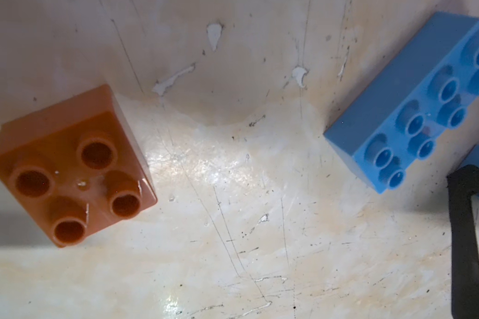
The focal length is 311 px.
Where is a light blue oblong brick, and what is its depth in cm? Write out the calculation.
Pixel: (419, 102)
Edges: (385, 66), (453, 128)
Span in the image = √((453 - 385)² + (128 - 66)²) = 92 px
Actual span ≈ 3.5 cm
Distance = focal length × actual span / span in the image = 311 × 3.5 / 92 = 11.8 cm
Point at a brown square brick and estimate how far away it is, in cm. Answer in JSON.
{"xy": [73, 164], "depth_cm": 8.0}
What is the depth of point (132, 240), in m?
0.123
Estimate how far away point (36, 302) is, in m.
0.121
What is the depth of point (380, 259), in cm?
20.5
